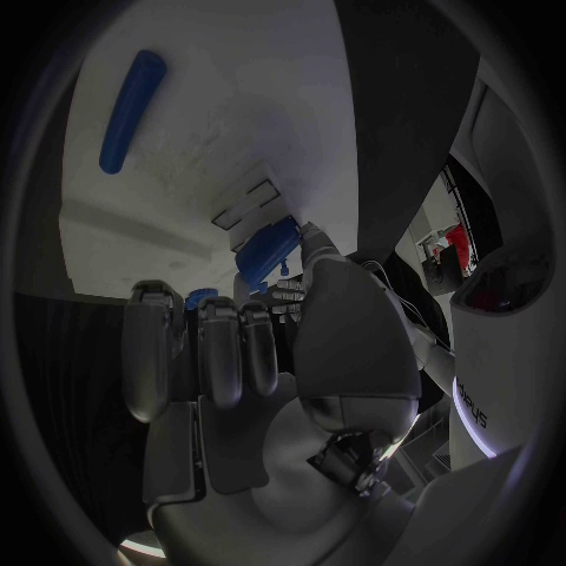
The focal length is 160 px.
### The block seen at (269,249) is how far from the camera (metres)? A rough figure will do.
approx. 0.13 metres

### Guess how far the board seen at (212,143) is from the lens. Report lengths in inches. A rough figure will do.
approx. 3 inches

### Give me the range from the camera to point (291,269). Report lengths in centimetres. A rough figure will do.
approx. 31 centimetres

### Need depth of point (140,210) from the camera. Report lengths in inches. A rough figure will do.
approx. 4 inches

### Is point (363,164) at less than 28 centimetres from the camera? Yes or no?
yes

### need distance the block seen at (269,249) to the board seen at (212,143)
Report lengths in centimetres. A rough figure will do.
approx. 8 centimetres

